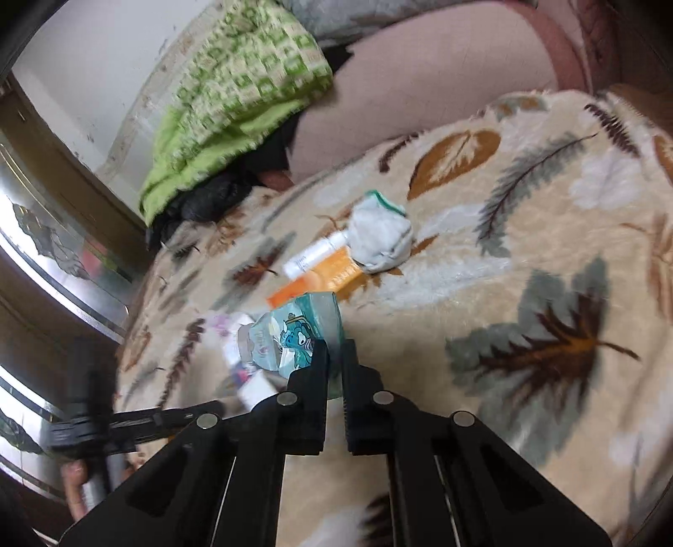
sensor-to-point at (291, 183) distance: 54.2 cm
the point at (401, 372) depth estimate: 18.5 cm
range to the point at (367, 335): 22.0 cm
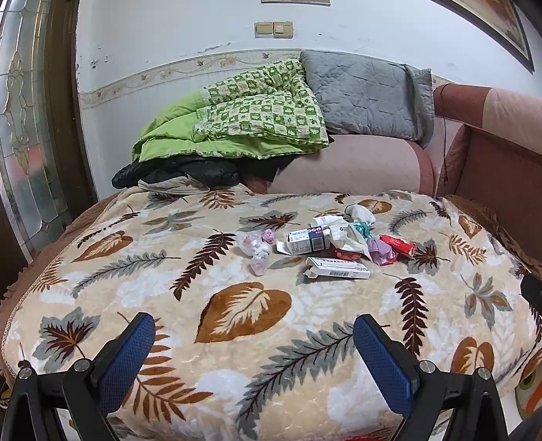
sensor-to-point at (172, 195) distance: 74.0 cm
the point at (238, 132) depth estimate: 75.4 cm
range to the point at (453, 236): 51.2 cm
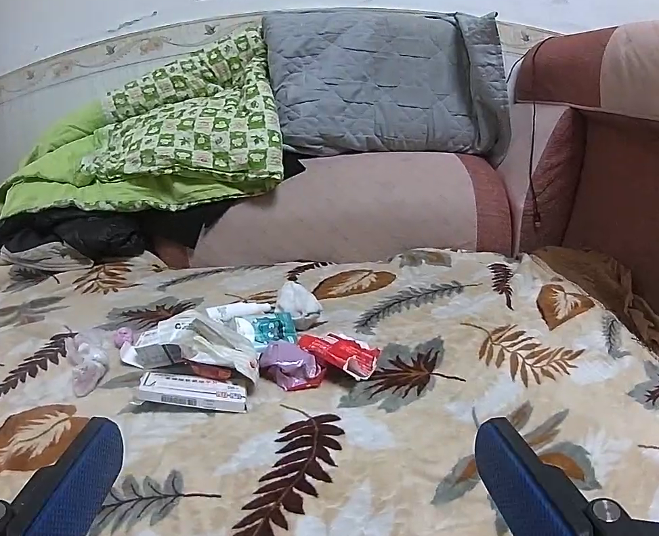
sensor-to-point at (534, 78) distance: 90.8 cm
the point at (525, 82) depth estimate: 94.3 cm
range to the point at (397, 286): 69.7 cm
